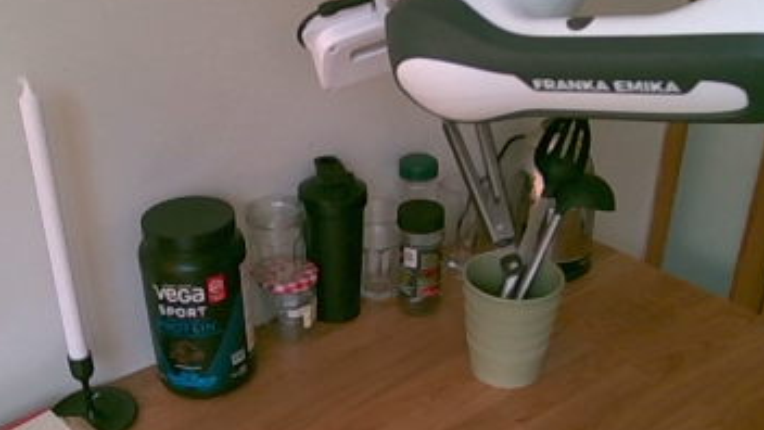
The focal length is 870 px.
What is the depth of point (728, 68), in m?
0.420
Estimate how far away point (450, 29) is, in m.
0.503
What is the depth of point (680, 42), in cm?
43.0
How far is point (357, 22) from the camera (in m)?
0.684
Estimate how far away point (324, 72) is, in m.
0.727
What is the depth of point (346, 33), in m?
0.686
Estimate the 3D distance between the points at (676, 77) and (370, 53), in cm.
32.8
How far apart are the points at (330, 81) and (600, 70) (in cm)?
32.3
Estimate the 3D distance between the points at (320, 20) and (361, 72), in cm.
7.3
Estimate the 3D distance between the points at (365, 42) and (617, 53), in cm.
29.7
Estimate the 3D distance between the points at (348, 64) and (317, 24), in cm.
5.0
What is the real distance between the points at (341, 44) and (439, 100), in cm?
18.5
